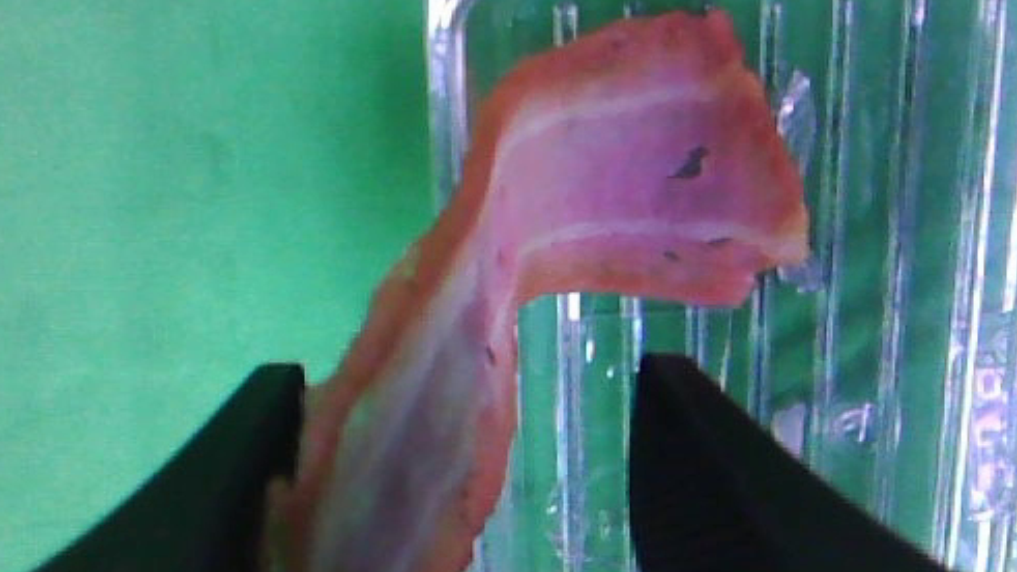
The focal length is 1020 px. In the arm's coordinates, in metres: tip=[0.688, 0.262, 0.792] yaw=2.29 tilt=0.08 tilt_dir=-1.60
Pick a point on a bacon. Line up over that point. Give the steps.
Bacon: pixel (626, 166)
Where the gripper would land: (463, 432)
Gap right in the picture ~ 0.024 m
Gap up in the picture ~ 0.015 m
Picture right, in the arm's axes = (cos(yaw), sin(yaw)) = (cos(2.29), sin(2.29)) = (-0.659, 0.752)
Picture up, in the arm's axes = (-sin(yaw), cos(yaw)) = (-0.752, -0.659)
Move = gap right * picture right + gap up * picture up = 0.024 * (-0.659, 0.752) + 0.015 * (-0.752, -0.659) = (-0.027, 0.008) m
Target = tip + move = (0.688, 0.262) + (-0.027, 0.008) = (0.661, 0.270) m
Length of the move = sqrt((-0.027)**2 + 0.008**2) = 0.028 m
Already lined up (within 0.02 m)? 0.028 >= 0.02, so no
